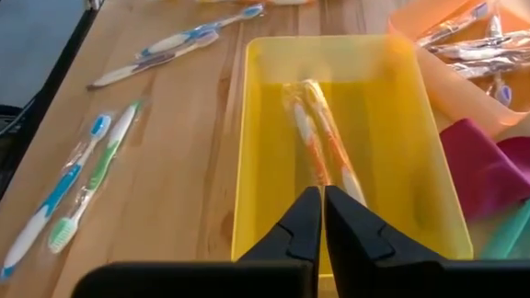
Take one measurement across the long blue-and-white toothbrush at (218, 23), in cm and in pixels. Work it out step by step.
Real size ≈ 19.8 cm
Edges: (136, 56), (264, 6)
Apparent size = √((264 - 136)² + (56 - 6)²) = 137 px
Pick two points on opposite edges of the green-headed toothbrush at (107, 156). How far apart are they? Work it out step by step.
Real size ≈ 18.3 cm
Edges: (51, 251), (140, 103)
Apparent size = √((140 - 51)² + (251 - 103)²) = 173 px
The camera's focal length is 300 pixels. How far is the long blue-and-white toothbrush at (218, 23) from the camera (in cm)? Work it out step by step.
Distance from the camera = focal length × real size / apparent size = 300 × 19.8 / 137 = 43.4 cm
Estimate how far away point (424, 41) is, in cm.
41.1
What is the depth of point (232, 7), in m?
0.460
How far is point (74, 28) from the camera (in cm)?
44.4
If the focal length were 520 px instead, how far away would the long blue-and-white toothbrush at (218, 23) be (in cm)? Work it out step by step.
Distance from the camera = focal length × real size / apparent size = 520 × 19.8 / 137 = 75.2 cm
